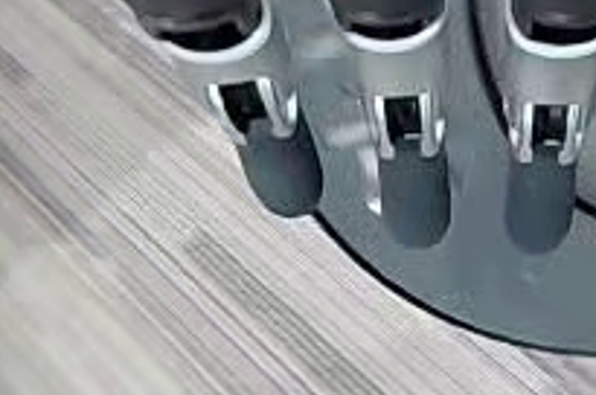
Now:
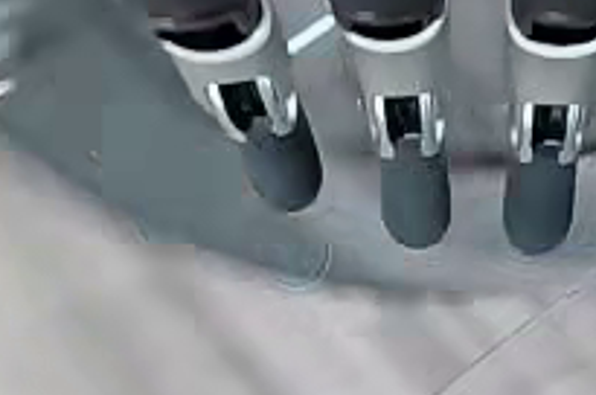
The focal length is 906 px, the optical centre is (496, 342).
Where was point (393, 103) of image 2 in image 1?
on the gripper
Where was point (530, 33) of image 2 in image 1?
on the gripper
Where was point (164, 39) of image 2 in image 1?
on the gripper
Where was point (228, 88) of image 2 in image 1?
on the gripper
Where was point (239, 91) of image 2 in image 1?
on the gripper
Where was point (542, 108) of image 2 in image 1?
on the gripper
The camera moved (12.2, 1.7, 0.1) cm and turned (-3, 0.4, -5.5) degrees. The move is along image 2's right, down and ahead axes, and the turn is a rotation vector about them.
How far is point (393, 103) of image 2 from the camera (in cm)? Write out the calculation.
Same point in image 1: it moves with the camera, so can't triangulate
Estimated depth ≈ 13.3 cm
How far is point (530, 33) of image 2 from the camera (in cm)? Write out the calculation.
Same point in image 1: it moves with the camera, so can't triangulate
Estimated depth ≈ 12.8 cm
